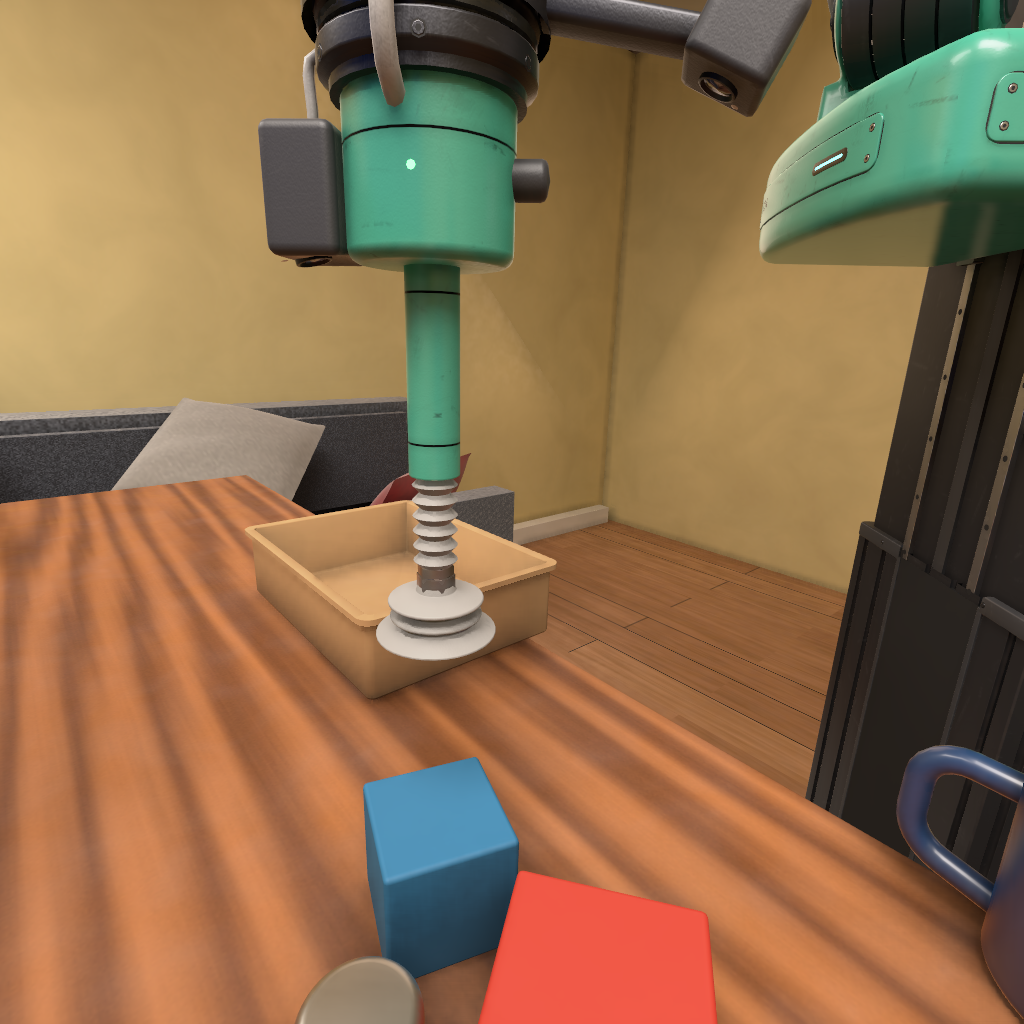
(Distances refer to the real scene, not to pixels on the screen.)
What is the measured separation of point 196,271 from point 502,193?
7.654 ft

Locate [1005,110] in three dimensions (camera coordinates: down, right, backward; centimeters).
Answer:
(-20.4, 25.1, -29.9)

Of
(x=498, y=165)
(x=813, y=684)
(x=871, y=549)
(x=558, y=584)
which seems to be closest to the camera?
(x=498, y=165)

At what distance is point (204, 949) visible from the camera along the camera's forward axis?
22.4 cm

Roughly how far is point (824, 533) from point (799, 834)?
2865mm

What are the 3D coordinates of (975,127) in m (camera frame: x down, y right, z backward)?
(-0.200, 0.241, -0.305)

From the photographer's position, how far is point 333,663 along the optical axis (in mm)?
415

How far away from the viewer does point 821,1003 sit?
0.212 metres

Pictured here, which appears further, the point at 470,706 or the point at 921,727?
the point at 921,727

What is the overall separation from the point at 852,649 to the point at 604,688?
473 millimetres

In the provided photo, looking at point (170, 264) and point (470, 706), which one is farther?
point (170, 264)

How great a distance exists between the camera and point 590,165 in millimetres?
3130

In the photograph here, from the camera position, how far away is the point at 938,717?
0.553m

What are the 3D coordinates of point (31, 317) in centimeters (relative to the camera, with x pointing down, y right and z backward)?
(-60.3, -148.9, -181.9)

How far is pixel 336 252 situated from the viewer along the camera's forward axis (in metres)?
0.175

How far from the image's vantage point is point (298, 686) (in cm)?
39.2

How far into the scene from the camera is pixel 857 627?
0.705m

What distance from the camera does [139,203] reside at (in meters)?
1.926

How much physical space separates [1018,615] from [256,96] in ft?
8.470

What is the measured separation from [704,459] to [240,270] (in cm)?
239.9

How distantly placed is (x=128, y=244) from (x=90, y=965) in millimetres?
2295

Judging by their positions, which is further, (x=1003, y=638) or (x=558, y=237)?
(x=558, y=237)

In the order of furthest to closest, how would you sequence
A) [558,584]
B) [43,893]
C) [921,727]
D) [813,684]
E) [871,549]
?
[558,584]
[813,684]
[871,549]
[921,727]
[43,893]
